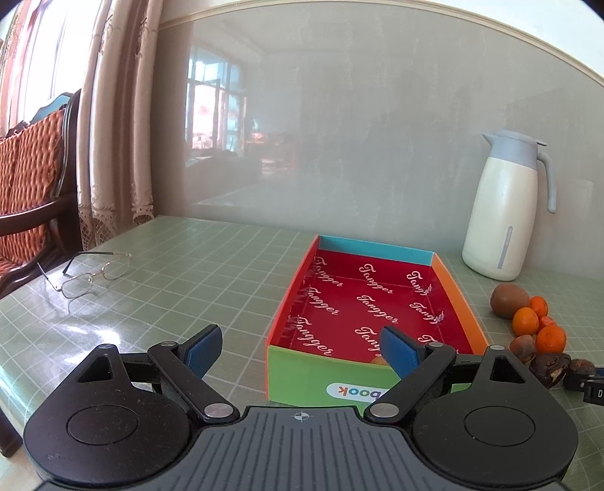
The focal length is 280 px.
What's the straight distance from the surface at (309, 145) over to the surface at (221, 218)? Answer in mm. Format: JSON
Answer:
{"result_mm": 270}
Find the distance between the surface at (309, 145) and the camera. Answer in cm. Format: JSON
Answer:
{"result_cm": 54.7}
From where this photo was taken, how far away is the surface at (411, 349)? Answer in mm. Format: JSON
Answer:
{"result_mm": 107}
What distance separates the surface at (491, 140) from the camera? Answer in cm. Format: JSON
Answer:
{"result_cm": 38.1}
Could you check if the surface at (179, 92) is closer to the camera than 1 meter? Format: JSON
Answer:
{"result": true}
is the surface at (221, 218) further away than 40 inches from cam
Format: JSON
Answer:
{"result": false}
